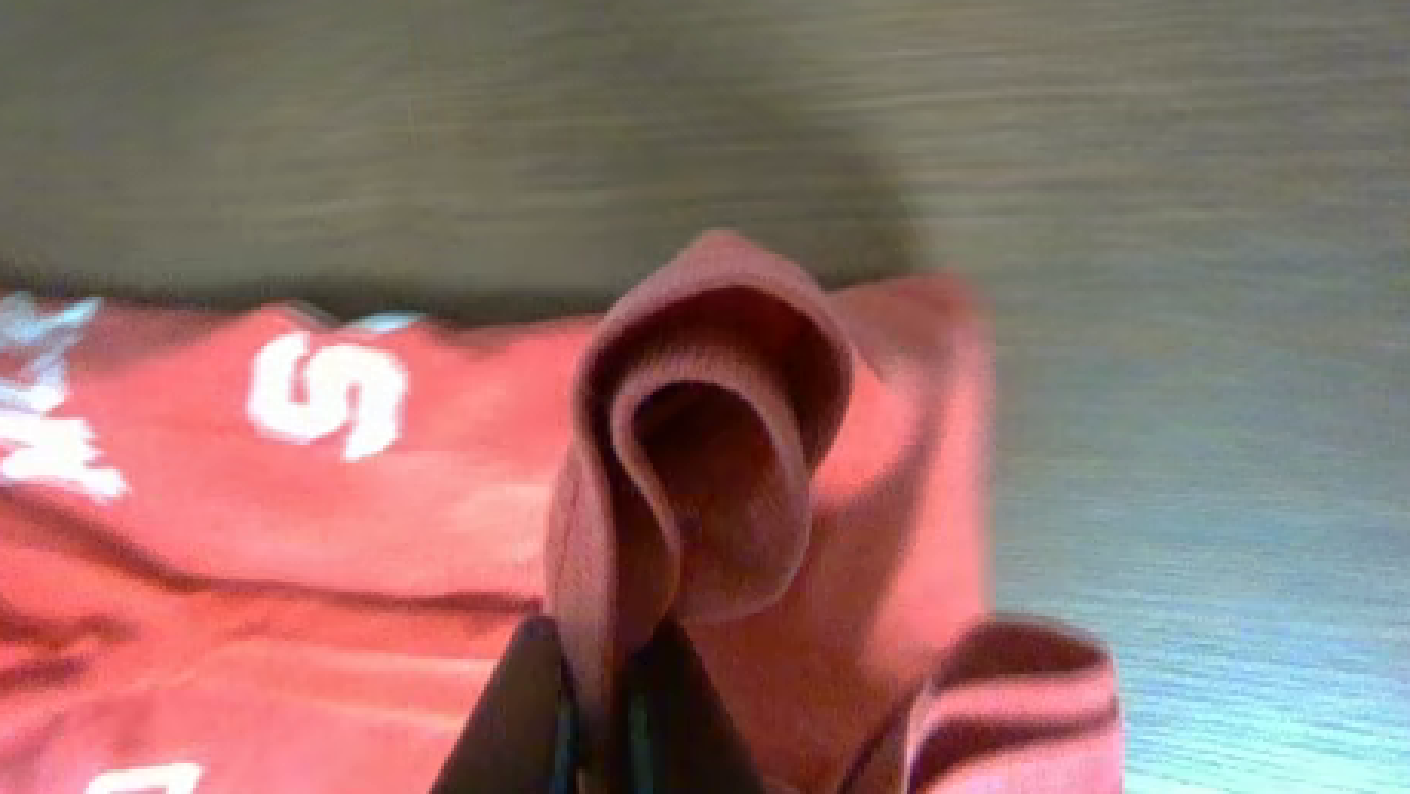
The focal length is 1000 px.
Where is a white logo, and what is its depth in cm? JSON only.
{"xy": [7, 375], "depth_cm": 31.9}
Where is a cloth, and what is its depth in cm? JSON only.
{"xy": [124, 553], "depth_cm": 32.6}
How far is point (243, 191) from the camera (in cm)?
32.4
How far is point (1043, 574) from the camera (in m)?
0.258
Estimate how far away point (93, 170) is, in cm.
34.2
